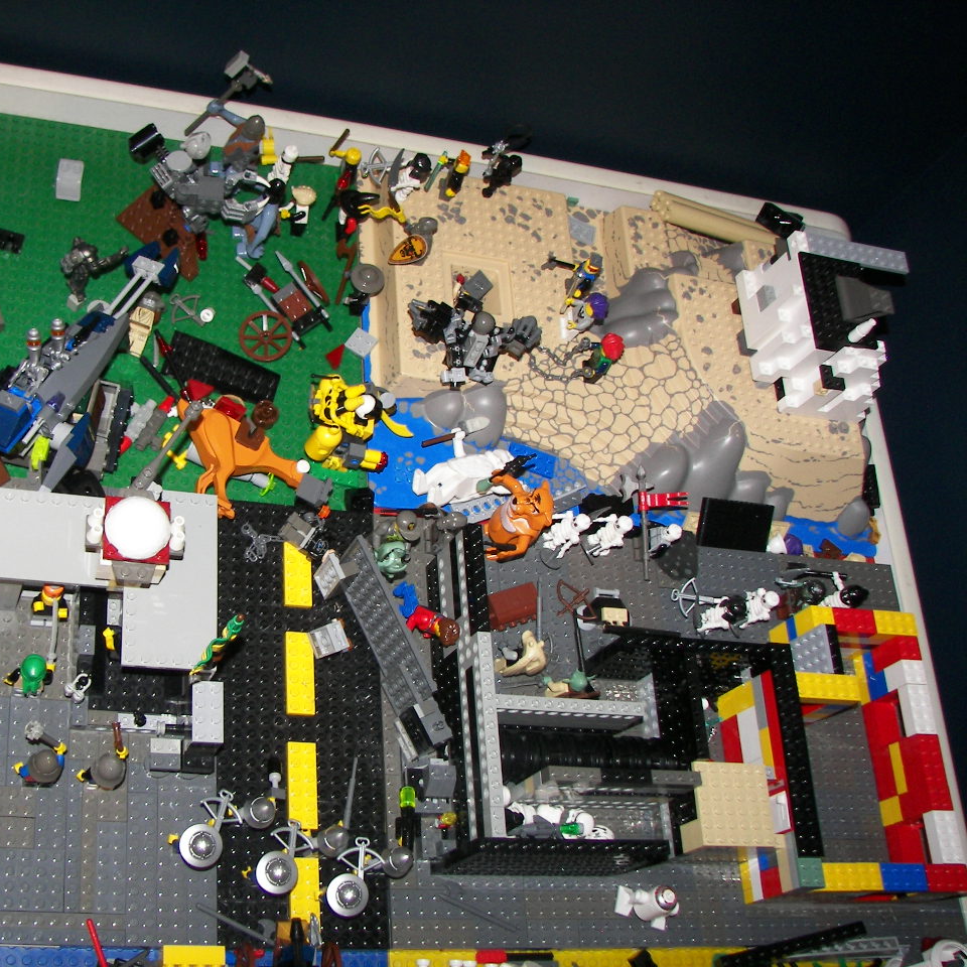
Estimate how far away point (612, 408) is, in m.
0.903
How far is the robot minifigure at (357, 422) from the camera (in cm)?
83.6
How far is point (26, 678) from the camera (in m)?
0.697
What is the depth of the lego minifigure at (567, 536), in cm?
84.0
